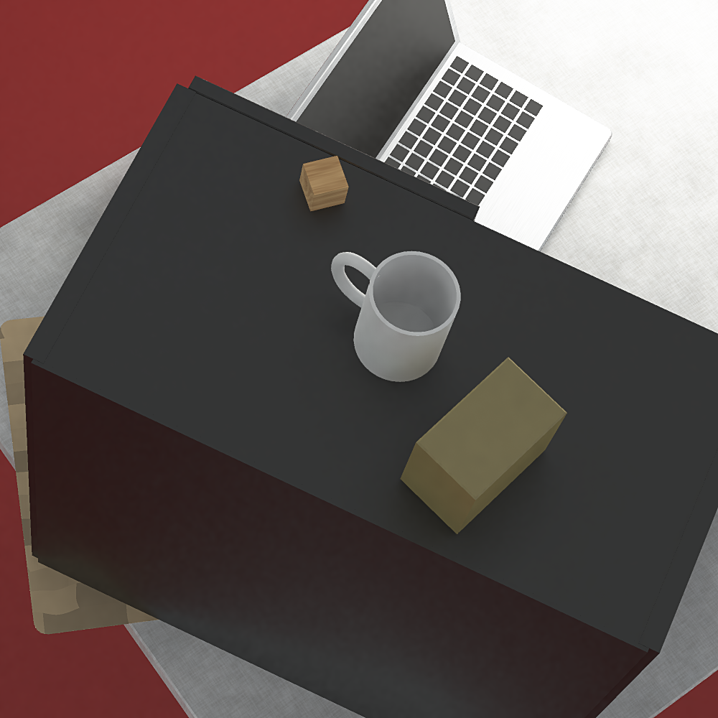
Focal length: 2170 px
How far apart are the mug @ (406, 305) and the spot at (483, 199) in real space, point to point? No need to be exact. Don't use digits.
sixty-four centimetres
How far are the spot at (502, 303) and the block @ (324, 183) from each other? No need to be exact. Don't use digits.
seventeen centimetres
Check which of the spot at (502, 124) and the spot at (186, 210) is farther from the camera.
the spot at (502, 124)
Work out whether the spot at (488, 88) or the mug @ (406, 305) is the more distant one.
the spot at (488, 88)
